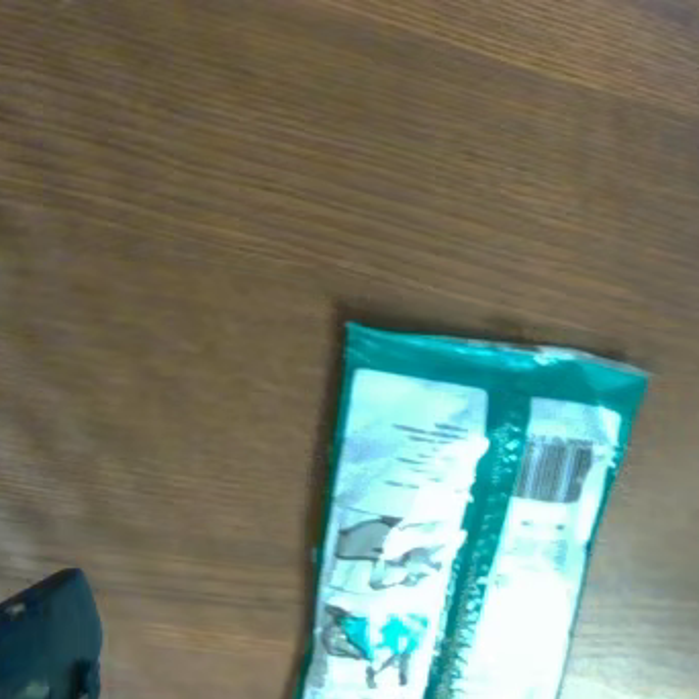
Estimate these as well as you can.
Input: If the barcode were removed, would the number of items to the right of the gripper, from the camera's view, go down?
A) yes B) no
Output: A
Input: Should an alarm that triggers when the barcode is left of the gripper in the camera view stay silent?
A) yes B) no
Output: A
